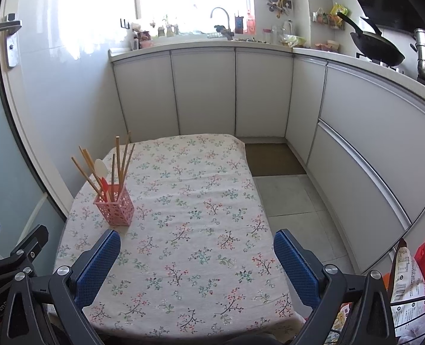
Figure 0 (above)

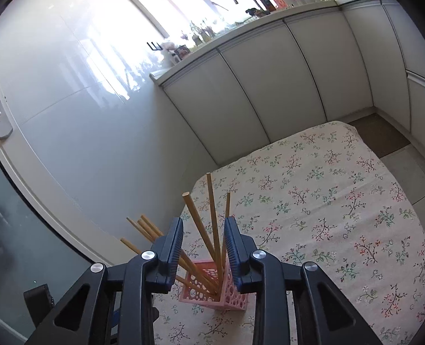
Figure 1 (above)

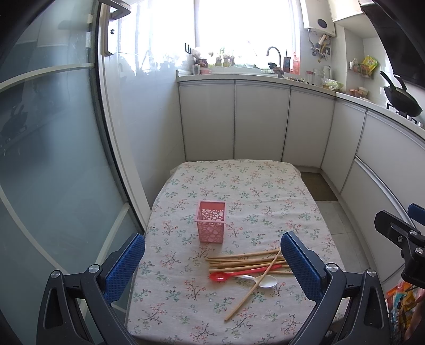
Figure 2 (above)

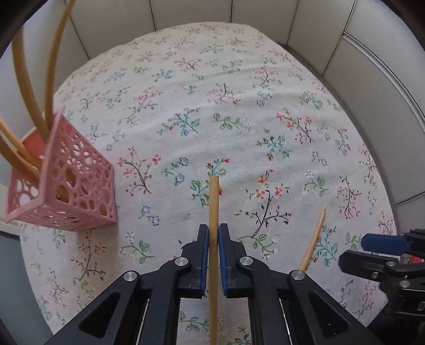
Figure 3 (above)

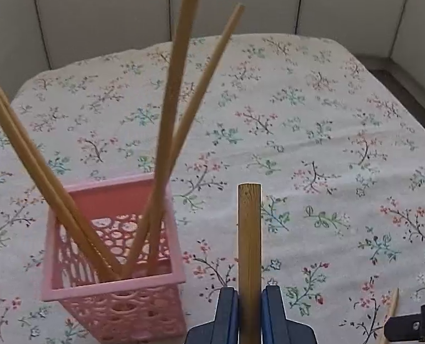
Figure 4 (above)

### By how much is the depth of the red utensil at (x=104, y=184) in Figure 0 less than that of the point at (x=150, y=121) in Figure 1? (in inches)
13.0

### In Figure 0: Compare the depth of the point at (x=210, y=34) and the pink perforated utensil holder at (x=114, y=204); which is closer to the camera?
pink perforated utensil holder at (x=114, y=204)

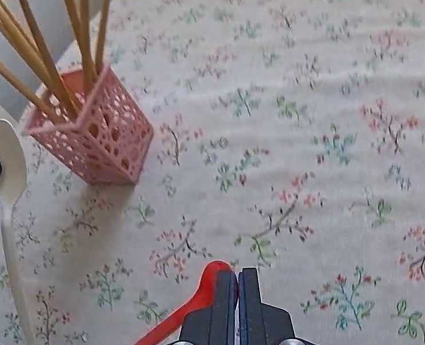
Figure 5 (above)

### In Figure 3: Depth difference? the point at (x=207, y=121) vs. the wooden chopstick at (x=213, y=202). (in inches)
2.6

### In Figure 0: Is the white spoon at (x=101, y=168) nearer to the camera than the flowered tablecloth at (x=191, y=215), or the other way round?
white spoon

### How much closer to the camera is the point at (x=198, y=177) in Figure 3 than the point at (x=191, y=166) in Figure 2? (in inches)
25.2

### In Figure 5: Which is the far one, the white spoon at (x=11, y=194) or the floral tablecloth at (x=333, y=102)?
floral tablecloth

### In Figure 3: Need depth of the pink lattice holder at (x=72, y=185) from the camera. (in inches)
3.6

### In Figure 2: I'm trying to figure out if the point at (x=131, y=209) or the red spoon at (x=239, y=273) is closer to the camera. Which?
red spoon at (x=239, y=273)

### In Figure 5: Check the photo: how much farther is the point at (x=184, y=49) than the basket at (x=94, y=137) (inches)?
6.2

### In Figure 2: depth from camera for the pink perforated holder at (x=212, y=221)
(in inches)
15.5

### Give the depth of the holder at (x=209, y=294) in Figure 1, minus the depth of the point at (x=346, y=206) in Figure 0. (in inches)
-17.2

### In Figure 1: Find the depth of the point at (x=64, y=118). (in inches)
15.4

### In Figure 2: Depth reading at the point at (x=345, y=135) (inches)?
33.1

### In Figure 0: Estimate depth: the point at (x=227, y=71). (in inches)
41.5

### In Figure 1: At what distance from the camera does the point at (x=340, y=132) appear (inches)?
16.5

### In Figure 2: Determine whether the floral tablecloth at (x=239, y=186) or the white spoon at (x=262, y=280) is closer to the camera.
white spoon

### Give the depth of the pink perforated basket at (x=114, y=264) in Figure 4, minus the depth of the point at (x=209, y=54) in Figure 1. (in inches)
-21.9

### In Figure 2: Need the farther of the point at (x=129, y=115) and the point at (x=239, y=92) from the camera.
point at (x=239, y=92)

